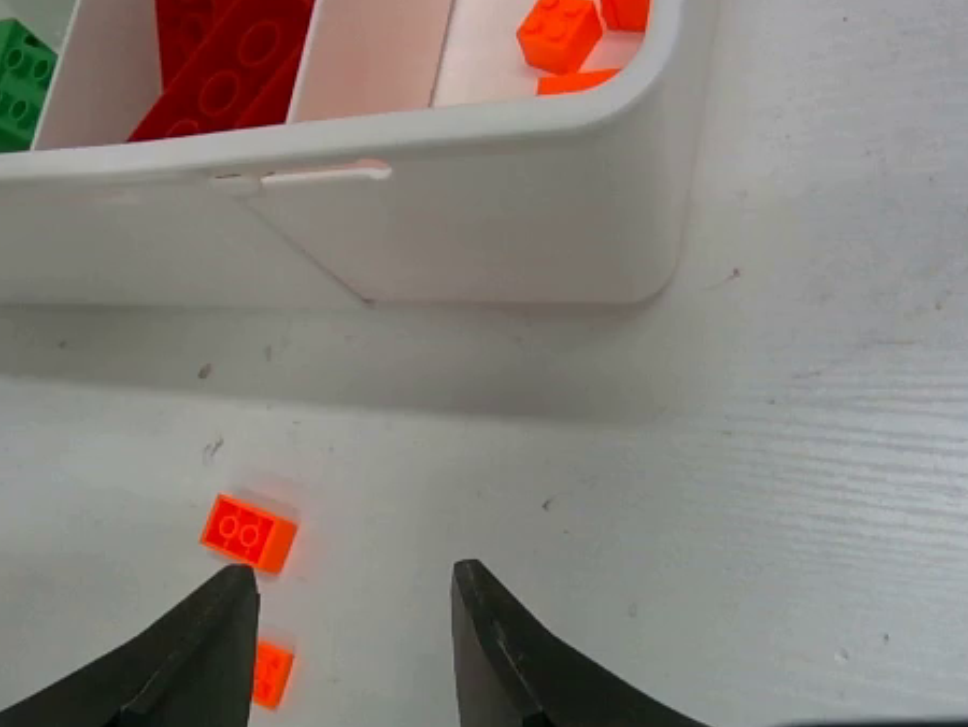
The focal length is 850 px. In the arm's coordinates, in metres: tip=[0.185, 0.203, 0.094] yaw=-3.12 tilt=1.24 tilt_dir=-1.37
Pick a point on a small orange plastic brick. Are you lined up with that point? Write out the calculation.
Small orange plastic brick: pixel (558, 35)
Where the gripper would land, going straight down: (501, 632)
Gap right in the picture: about 0.034 m
Gap up in the picture: about 0.151 m
Picture right, in the arm's axes = (cos(yaw), sin(yaw)) = (cos(-3.12), sin(-3.12)) = (-1.000, -0.022)
Picture up, in the arm's axes = (-sin(yaw), cos(yaw)) = (0.022, -1.000)
Move = gap right * picture right + gap up * picture up = 0.034 * (-1.000, -0.022) + 0.151 * (0.022, -1.000) = (-0.031, -0.152) m
Target = tip + move = (0.185, 0.203) + (-0.031, -0.152) = (0.154, 0.051) m
Length of the move = sqrt((-0.031)^2 + (-0.152)^2) = 0.155 m
Lined up (within 0.02 m)? 0.155 >= 0.02, so no
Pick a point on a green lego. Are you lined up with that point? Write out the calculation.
Green lego: pixel (7, 78)
Where the gripper would land, going straight down: (501, 632)
Gap right in the picture: about -0.164 m
Gap up in the picture: about 0.208 m
Picture right, in the arm's axes = (cos(yaw), sin(yaw)) = (cos(-3.12), sin(-3.12)) = (-1.000, -0.022)
Picture up, in the arm's axes = (-sin(yaw), cos(yaw)) = (0.022, -1.000)
Move = gap right * picture right + gap up * picture up = -0.164 * (-1.000, -0.022) + 0.208 * (0.022, -1.000) = (0.169, -0.204) m
Target = tip + move = (0.185, 0.203) + (0.169, -0.204) = (0.354, -0.001) m
Length of the move = sqrt(0.169^2 + (-0.204)^2) = 0.265 m
Lined up (within 0.02 m)? 0.265 >= 0.02, so no
